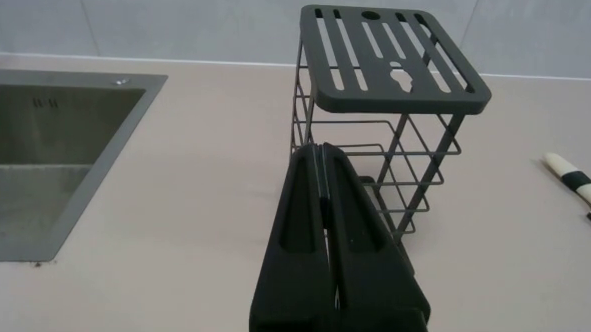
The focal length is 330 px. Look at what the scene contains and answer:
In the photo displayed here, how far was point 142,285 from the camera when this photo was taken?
0.29 meters

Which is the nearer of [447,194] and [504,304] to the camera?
[504,304]

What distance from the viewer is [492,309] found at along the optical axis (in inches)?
11.85

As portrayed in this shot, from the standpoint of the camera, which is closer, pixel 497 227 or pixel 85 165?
pixel 497 227

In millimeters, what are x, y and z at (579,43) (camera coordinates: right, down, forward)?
(603, -260, 694)

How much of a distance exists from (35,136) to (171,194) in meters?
0.39

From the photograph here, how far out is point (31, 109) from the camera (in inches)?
22.42

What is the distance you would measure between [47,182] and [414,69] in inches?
25.28

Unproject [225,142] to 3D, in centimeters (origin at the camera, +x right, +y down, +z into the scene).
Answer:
(-10.0, -3.3, 47.0)

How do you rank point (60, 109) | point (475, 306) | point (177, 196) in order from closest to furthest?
point (475, 306) → point (177, 196) → point (60, 109)

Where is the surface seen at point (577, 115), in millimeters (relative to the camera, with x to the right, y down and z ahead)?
(534, -96, 614)

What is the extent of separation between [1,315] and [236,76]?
0.49 meters

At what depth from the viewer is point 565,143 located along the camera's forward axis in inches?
21.05

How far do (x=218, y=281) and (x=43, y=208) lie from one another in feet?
1.37

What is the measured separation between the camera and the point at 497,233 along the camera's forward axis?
1.223 feet

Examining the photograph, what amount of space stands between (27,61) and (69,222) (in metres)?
0.48

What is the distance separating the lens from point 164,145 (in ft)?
1.49

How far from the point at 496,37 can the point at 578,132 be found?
0.26 metres

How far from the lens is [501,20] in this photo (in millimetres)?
670

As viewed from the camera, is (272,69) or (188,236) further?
(272,69)

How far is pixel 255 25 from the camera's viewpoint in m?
0.65

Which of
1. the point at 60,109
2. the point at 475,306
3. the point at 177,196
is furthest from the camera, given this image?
the point at 60,109

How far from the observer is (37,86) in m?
0.55
